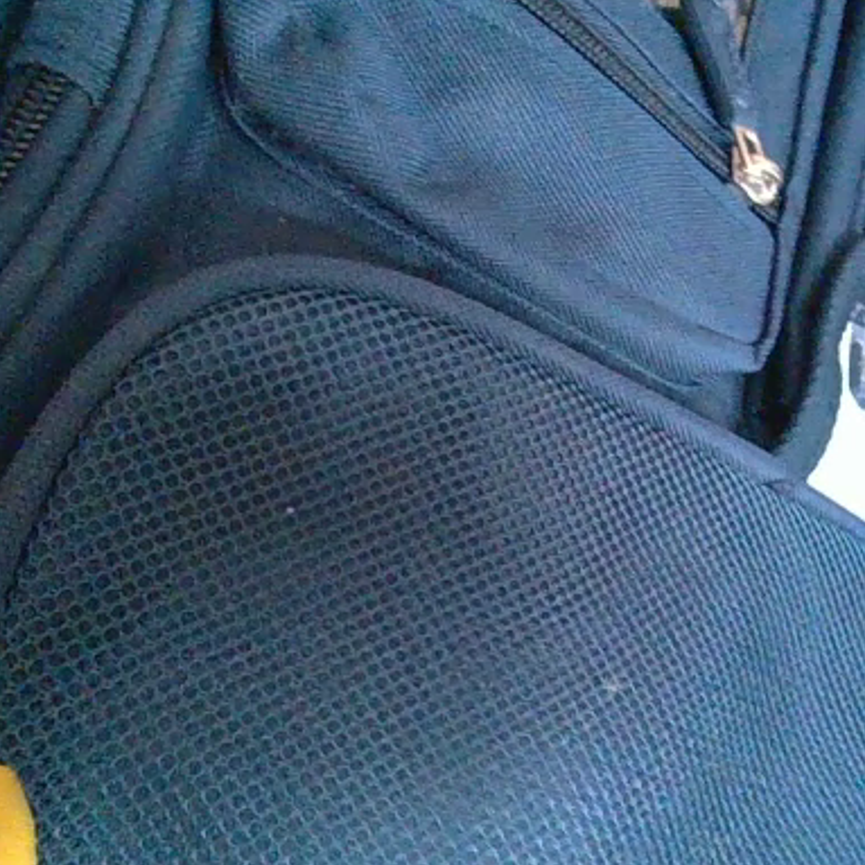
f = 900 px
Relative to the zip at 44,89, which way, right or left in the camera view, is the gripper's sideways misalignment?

right

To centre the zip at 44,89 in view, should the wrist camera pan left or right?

left

